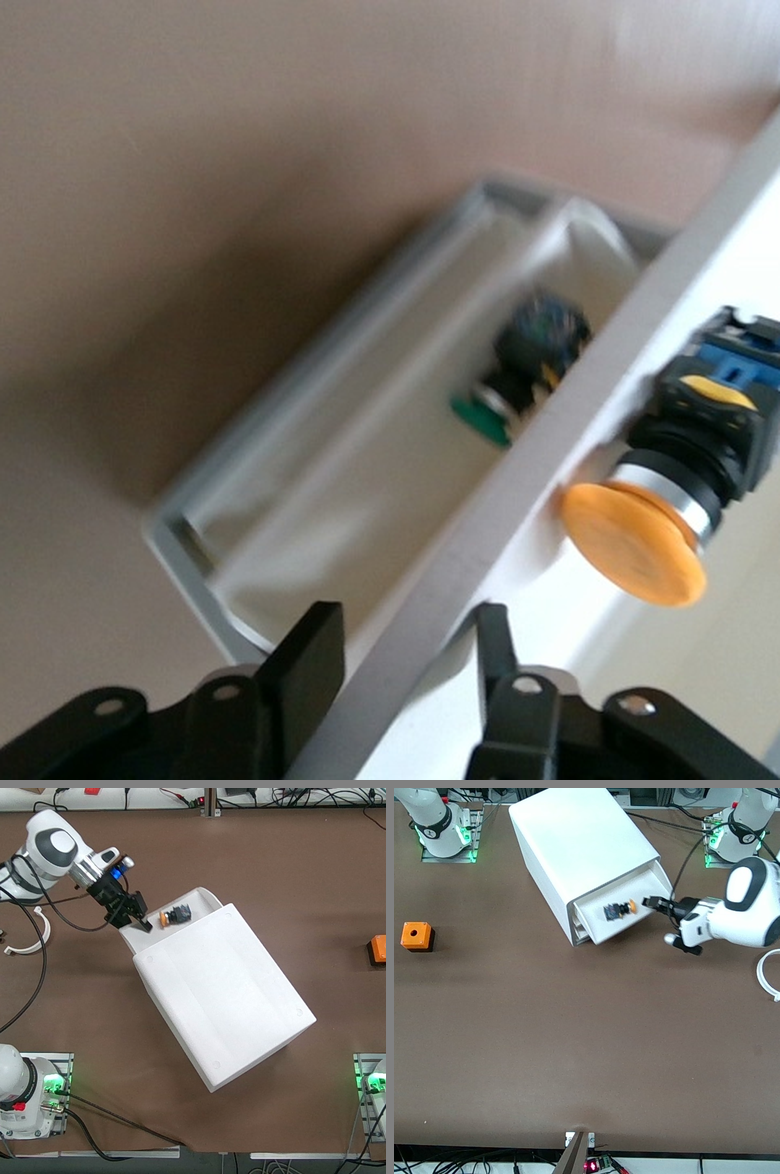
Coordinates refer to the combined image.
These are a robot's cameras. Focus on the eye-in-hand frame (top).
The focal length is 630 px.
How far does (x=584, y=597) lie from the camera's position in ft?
0.743

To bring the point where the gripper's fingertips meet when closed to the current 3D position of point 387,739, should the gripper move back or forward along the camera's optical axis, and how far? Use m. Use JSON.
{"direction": "back", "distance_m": 0.034}

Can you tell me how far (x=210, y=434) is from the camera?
0.347 meters

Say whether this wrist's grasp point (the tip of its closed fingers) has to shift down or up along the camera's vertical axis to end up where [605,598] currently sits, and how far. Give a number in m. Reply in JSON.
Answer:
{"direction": "down", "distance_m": 0.024}

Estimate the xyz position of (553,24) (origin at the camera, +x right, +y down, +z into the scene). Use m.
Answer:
(0.095, -0.212, 0.358)

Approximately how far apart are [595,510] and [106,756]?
107 millimetres

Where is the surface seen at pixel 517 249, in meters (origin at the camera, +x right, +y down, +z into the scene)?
(0.062, -0.068, 0.304)

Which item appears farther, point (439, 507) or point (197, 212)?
point (439, 507)

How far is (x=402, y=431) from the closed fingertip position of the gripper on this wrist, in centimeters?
14.7

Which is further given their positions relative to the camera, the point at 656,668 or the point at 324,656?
the point at 656,668

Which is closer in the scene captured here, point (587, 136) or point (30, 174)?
point (30, 174)

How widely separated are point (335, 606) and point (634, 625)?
200mm

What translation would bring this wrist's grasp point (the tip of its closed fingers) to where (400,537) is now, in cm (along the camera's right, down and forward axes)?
(0.1, 0.9, 15.1)

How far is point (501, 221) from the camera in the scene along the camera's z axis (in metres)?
0.343

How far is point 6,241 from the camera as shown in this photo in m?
0.244

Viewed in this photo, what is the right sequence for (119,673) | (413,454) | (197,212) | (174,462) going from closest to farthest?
(197,212), (413,454), (174,462), (119,673)

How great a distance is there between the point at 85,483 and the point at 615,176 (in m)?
0.407

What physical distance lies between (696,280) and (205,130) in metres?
0.207

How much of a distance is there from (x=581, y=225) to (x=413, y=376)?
0.372 feet

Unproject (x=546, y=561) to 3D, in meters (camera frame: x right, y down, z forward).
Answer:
(0.044, 0.048, 0.172)

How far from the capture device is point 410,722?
0.451ft

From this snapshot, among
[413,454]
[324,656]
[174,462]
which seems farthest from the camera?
[174,462]

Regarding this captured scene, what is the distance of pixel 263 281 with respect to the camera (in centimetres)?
32.1

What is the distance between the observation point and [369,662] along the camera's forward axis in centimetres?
13.8

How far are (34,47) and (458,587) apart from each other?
224 mm

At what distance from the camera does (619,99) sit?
426 millimetres

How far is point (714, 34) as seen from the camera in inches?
18.13
